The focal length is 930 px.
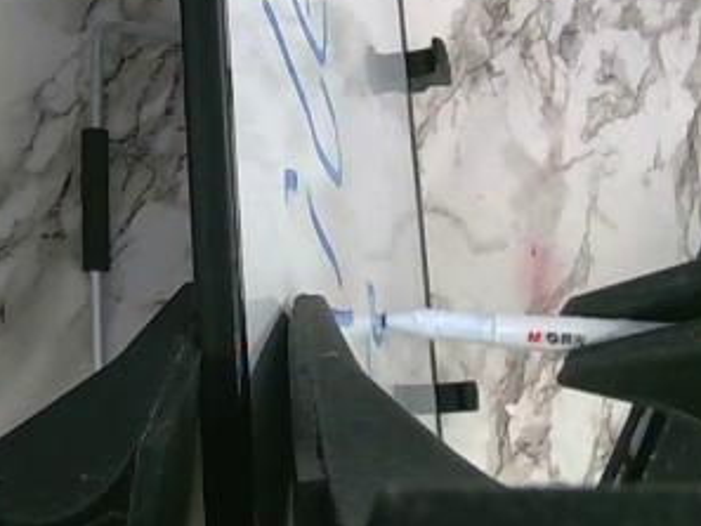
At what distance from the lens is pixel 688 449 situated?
0.545 meters

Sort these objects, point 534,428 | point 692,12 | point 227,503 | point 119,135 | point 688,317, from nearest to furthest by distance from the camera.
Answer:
point 227,503, point 688,317, point 119,135, point 534,428, point 692,12

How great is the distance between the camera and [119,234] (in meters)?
0.341

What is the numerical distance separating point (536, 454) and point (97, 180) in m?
0.260

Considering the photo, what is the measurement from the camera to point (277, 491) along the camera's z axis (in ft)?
0.401

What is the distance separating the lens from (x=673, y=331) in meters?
0.239

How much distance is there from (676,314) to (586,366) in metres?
0.027

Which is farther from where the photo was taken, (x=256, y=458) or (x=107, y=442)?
(x=256, y=458)

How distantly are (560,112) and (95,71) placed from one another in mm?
275

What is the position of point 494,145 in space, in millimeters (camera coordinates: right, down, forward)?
(73, -61, 478)

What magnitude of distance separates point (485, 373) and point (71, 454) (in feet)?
1.253

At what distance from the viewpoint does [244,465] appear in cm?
11.3

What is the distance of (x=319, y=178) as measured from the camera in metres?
0.183

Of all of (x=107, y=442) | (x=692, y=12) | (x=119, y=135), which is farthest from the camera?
(x=692, y=12)

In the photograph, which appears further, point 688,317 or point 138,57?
point 138,57

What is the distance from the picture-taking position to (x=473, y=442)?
17.39 inches

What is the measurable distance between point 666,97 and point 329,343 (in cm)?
51.6

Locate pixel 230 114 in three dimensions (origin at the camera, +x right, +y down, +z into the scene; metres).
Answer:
(-0.016, -0.020, 0.120)

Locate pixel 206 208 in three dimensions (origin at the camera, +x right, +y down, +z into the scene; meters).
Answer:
(-0.018, -0.007, 0.116)

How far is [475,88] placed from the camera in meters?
0.475

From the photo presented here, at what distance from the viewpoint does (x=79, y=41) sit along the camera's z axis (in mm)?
339

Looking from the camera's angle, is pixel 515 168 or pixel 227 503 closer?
pixel 227 503

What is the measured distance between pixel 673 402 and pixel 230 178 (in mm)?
179
